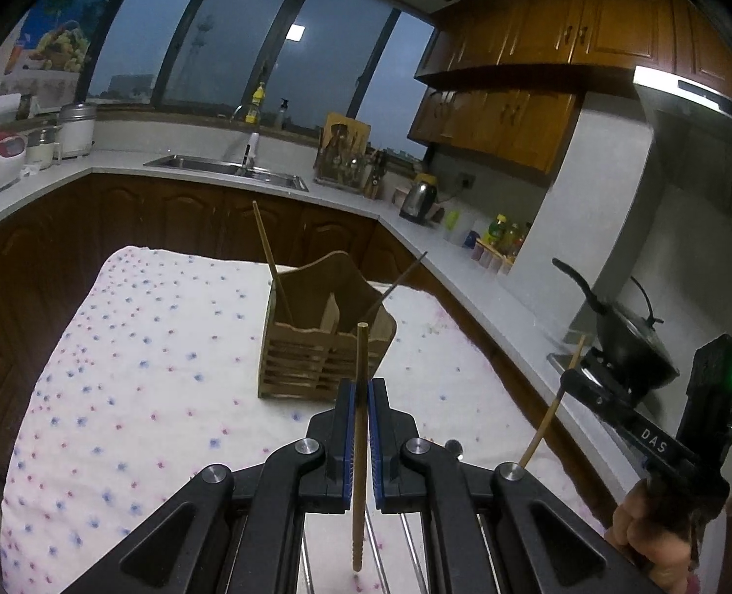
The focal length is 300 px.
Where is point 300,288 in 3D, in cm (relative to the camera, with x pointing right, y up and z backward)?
(-8.8, 1.2, -40.9)

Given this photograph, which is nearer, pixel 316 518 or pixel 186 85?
pixel 316 518

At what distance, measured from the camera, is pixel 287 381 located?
1.308ft

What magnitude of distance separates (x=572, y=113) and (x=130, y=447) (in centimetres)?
155.7

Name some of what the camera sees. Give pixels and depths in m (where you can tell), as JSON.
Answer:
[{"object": "black wok", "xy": [627, 338]}, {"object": "steel sink", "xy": [228, 167]}, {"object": "kettle", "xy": [419, 196], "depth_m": 1.712}, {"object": "wooden utensil caddy", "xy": [326, 355], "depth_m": 0.384}, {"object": "thin metal handle", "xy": [399, 282]}, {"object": "grey counter", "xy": [113, 165], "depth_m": 1.039}]

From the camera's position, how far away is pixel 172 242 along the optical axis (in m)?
1.310

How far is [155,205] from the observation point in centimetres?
118.7

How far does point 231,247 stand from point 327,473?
1549 mm

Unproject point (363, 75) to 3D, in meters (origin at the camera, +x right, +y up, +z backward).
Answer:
(-0.006, 1.616, -1.821)

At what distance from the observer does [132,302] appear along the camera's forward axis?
0.451 meters

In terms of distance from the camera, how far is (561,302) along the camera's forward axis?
0.929m

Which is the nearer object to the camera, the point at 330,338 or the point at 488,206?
the point at 330,338

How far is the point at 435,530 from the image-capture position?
0.049 meters

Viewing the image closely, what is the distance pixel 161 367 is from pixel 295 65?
213.7cm

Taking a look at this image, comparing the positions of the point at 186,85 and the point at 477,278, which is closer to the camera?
the point at 477,278

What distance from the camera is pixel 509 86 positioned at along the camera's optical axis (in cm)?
114.7

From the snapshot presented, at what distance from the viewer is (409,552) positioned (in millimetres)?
249

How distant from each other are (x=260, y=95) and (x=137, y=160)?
0.879 meters
